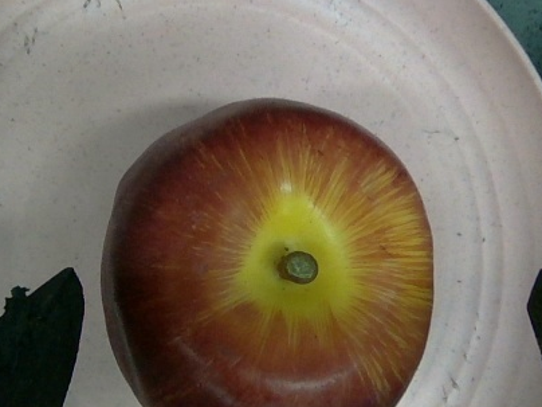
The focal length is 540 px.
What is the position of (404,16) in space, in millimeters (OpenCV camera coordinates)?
(46, -64, 185)

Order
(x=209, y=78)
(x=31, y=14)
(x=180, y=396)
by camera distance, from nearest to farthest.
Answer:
(x=180, y=396) → (x=31, y=14) → (x=209, y=78)

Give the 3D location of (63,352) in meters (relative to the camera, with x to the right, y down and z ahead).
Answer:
(-0.035, 0.025, 0.090)

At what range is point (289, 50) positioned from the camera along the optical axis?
0.18m

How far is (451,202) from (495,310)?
0.04 meters

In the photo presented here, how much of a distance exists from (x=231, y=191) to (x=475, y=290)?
0.12 meters

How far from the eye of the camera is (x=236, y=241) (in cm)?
10.0

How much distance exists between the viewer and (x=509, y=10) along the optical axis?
0.22 m

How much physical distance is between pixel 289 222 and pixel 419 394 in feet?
0.36

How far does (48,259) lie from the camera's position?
0.507 ft

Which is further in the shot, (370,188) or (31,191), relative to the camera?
(31,191)

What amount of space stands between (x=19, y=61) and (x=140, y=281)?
9.6 centimetres

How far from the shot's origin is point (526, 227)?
0.612ft

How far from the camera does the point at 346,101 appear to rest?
0.616 ft

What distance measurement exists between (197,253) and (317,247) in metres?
0.02

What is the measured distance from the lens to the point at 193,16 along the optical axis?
17.3 centimetres

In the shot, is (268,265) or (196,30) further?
(196,30)

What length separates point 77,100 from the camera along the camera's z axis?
162 millimetres

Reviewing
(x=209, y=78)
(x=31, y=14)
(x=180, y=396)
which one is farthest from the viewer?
(x=209, y=78)

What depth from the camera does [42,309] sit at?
84 mm

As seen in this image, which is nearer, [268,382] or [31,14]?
[268,382]

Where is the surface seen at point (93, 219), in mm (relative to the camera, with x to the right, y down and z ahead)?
(-54, 5, 160)

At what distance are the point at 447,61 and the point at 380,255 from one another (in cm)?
11.2
